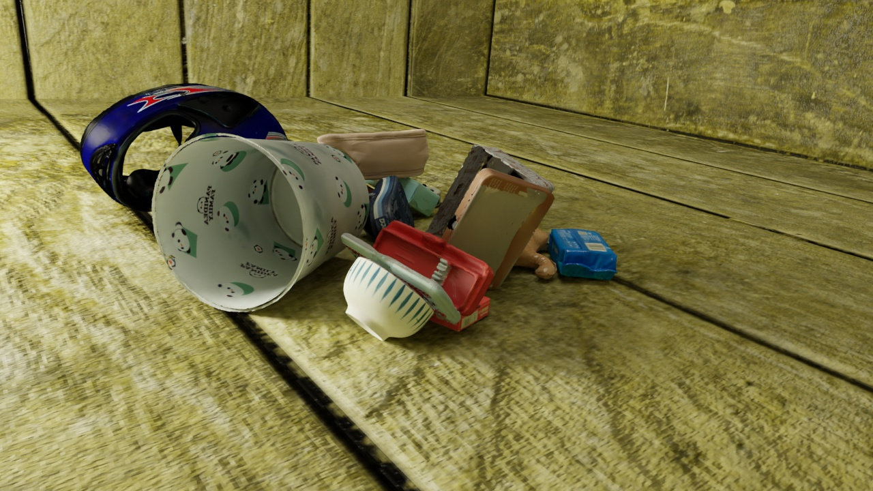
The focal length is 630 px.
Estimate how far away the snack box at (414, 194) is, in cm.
130.9
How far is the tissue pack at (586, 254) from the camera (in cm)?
105.6
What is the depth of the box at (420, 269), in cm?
81.8
